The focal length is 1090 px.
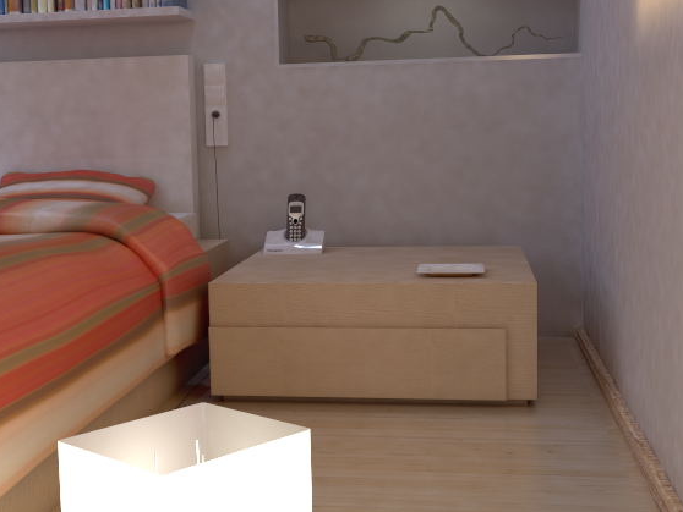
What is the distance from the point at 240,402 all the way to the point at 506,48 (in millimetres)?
1755

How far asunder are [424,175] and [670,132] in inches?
66.3

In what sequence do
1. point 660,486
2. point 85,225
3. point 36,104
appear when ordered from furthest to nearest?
1. point 36,104
2. point 85,225
3. point 660,486

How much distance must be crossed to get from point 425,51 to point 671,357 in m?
2.12

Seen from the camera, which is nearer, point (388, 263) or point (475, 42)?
point (388, 263)

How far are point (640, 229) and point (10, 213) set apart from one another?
155 cm

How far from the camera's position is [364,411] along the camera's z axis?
2830 mm

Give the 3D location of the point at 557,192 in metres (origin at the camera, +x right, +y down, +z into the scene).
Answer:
(0.72, -0.21, 3.69)

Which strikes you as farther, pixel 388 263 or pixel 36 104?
pixel 36 104

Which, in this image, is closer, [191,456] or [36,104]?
[191,456]

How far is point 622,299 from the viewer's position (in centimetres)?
274

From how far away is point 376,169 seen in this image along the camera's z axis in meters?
3.75

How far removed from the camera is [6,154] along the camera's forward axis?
149 inches

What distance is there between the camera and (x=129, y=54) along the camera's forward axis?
3795 mm

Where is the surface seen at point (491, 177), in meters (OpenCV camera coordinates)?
(0.50, -0.27, 3.71)

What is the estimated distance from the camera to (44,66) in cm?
373

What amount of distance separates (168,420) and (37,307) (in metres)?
0.56

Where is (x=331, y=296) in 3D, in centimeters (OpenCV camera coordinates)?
(-3, 11, 286)

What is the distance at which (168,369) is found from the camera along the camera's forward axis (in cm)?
296

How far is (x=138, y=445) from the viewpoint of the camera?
5.06 feet

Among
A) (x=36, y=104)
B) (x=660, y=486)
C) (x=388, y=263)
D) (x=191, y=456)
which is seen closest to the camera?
(x=191, y=456)

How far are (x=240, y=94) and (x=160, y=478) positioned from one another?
8.58ft

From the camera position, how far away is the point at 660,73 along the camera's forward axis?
2.18 meters
